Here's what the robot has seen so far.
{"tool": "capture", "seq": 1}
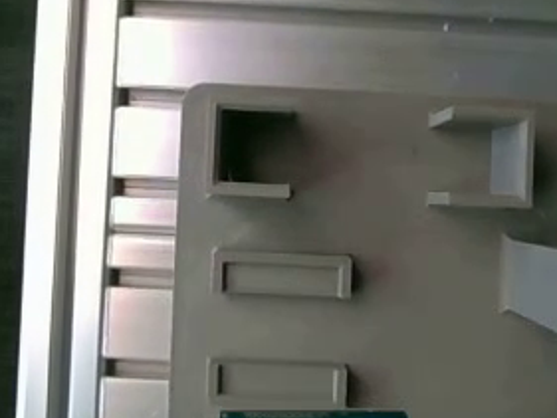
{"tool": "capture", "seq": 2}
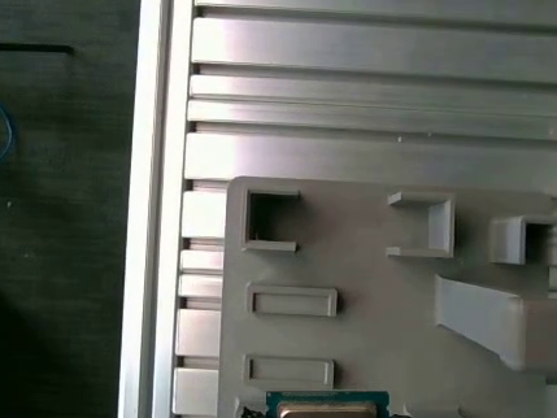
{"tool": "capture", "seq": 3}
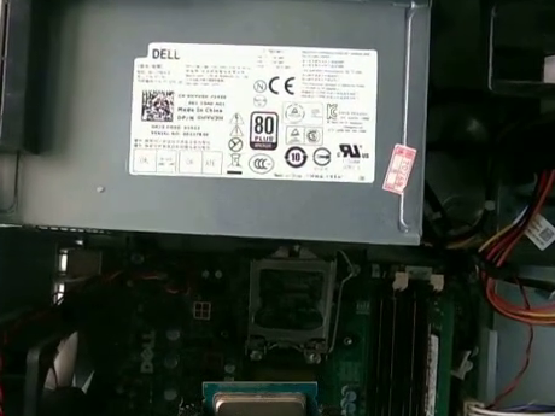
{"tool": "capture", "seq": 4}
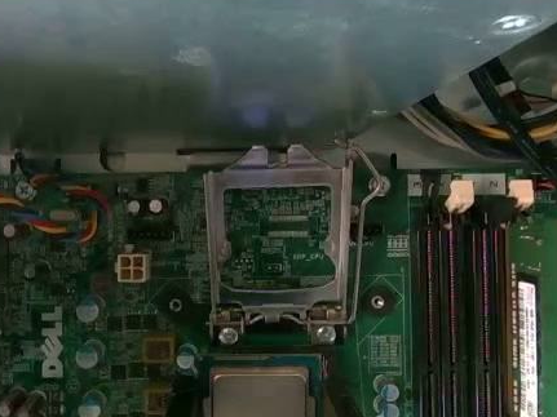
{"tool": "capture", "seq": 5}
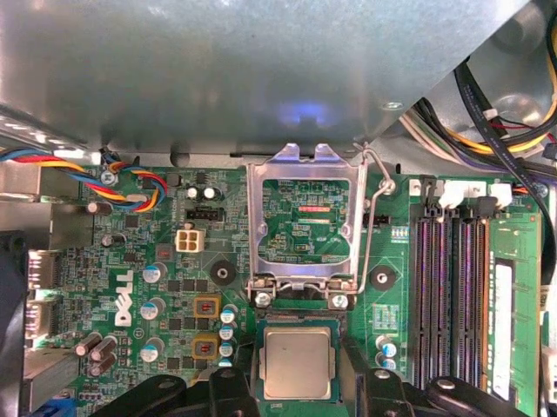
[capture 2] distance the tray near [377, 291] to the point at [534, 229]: 11 centimeters
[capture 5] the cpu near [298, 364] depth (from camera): 15 centimeters
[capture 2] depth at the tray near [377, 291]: 34 centimeters
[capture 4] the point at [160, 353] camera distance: 19 centimeters
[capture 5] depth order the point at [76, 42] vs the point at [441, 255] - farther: the point at [441, 255]
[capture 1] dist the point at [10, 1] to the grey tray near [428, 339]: 105 centimeters
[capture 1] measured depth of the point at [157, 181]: 35 centimeters
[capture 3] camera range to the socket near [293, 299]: 28 centimeters
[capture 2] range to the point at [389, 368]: 33 centimeters
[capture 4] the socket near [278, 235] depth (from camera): 19 centimeters
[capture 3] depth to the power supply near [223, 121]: 15 centimeters
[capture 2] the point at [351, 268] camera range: 34 centimeters
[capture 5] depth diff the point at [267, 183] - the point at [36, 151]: 8 centimeters
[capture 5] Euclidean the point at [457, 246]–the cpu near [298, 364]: 9 centimeters
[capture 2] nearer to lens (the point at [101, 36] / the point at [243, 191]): the point at [243, 191]
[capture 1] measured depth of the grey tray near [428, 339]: 34 centimeters
